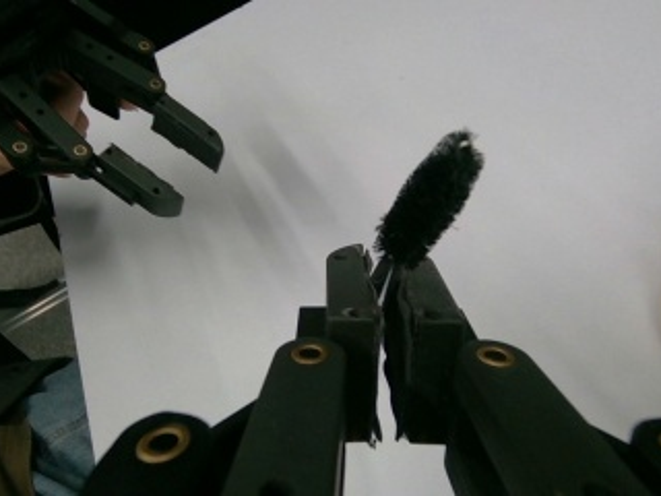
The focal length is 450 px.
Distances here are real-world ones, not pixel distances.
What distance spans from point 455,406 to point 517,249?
0.195 meters

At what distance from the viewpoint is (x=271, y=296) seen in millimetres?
276

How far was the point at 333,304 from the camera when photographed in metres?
0.084

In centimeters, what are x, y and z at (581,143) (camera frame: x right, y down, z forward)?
(15.4, -6.4, 27.3)

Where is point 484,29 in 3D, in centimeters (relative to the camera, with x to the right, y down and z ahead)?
(12.6, -17.8, 36.6)

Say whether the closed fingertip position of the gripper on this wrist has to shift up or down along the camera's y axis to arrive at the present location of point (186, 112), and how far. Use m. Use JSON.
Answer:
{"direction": "up", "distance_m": 0.076}

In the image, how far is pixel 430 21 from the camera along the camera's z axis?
15.49 inches

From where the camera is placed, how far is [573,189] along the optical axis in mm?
257

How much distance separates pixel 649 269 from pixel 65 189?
0.450m

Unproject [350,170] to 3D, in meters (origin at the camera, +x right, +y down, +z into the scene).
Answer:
(0.014, -0.055, 0.318)

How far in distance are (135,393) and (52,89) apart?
181mm

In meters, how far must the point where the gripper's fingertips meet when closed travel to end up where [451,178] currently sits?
0.040

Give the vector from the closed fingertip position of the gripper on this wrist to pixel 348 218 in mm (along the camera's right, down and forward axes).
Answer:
(3, -26, 181)

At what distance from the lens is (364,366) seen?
7.9 cm

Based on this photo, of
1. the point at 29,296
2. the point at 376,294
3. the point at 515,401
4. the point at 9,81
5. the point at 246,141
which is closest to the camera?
the point at 515,401

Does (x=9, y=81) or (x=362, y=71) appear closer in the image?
(x=9, y=81)

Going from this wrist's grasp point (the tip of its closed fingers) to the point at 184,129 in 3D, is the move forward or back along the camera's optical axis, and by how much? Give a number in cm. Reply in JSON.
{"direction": "forward", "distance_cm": 11.4}

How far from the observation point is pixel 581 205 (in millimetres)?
250

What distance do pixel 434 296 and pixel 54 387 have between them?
470 millimetres

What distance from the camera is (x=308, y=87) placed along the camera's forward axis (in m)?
0.389

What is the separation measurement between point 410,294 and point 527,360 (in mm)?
24

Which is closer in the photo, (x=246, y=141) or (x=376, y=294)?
(x=376, y=294)

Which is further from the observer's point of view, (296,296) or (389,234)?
(296,296)

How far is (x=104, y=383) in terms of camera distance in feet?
0.906

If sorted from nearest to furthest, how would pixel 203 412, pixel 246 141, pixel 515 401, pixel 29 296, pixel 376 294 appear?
pixel 515 401
pixel 376 294
pixel 203 412
pixel 246 141
pixel 29 296

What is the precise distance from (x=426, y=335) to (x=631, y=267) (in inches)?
7.80

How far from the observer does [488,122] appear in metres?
0.305
